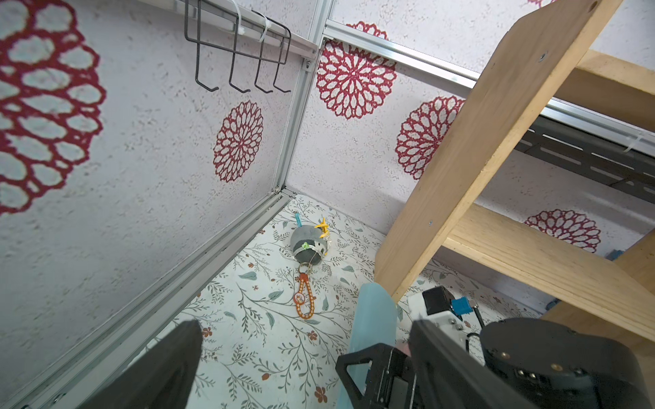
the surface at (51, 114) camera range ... 7.7 inches
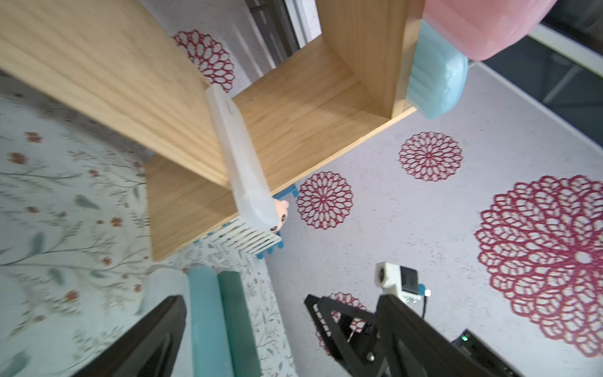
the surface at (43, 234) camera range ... 9.4 inches
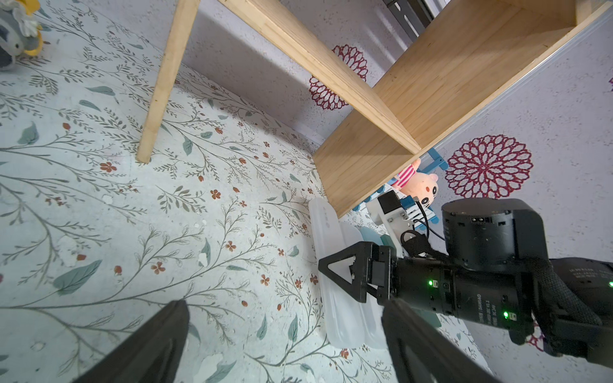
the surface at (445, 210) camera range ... 9.0 inches
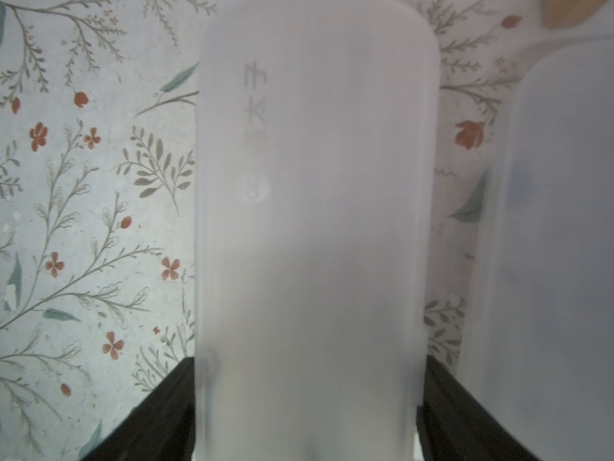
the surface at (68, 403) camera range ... 6.0 inches
